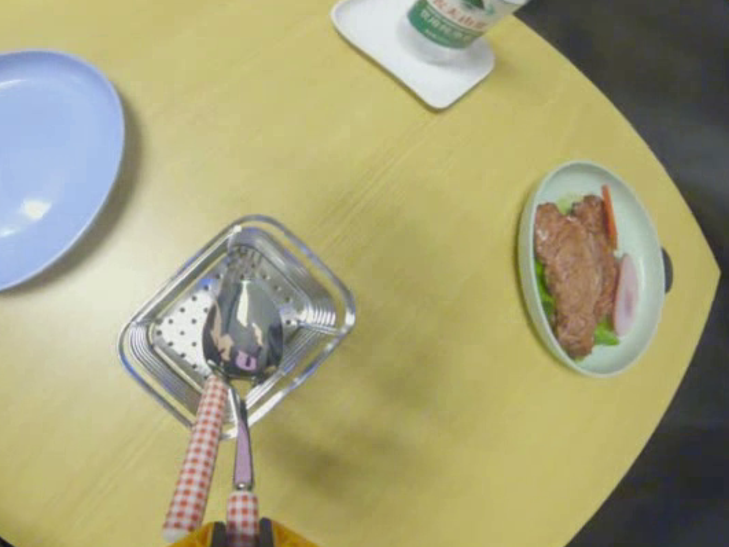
The fork located at x=198, y=463 is at a depth of 14.1 cm.
The depth at the point at x=306, y=103 is 32.9 cm.
From the look of it, the point at x=396, y=396 is 31.9 cm from the camera.
Of the point at x=382, y=436 and the point at x=529, y=63, the more distant from the viewpoint is the point at x=529, y=63.
The point at x=371, y=489 lies at roughly 30.5 cm from the camera.
Between the point at x=441, y=239 and the point at x=58, y=333, the greater distance from the camera belongs to the point at x=441, y=239.
A string stretched from the point at x=58, y=333 to the fork located at x=198, y=463 would measure 18.6 cm.
